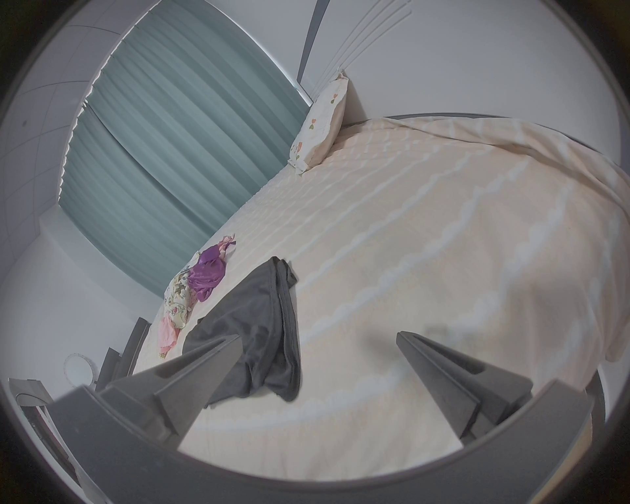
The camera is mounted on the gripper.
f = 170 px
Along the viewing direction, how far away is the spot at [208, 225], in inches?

roughly 65.0 in

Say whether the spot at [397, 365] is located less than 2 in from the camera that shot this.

no

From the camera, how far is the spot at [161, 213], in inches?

roughly 56.8 in

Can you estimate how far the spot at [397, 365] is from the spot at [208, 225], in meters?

roughly 2.001 m

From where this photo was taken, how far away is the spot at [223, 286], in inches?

roughly 17.3 in

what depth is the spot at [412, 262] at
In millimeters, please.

roughly 155 mm

